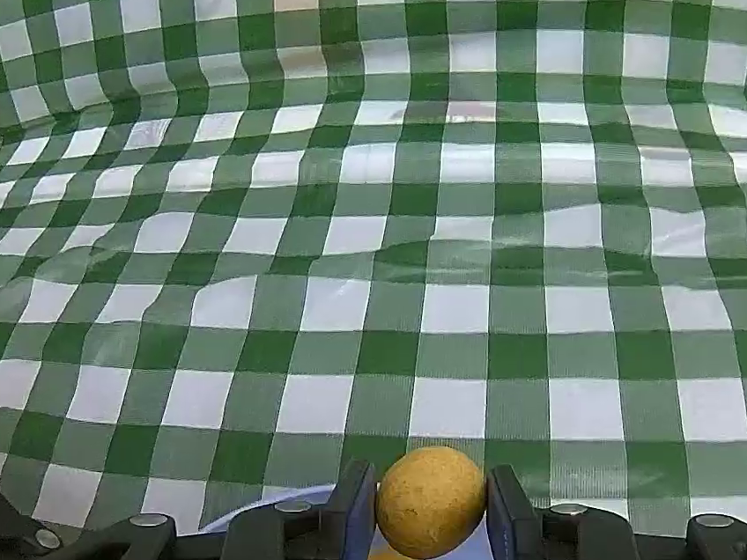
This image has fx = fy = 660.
(1) Would a person facing the camera need to reach to their left to get the green-and-white checked cloth located at 650,121?
Solution: Yes
(2) If the photo were rotated 360 degrees, which side would the green-and-white checked cloth located at 650,121 end up on, right or left?
Solution: Right
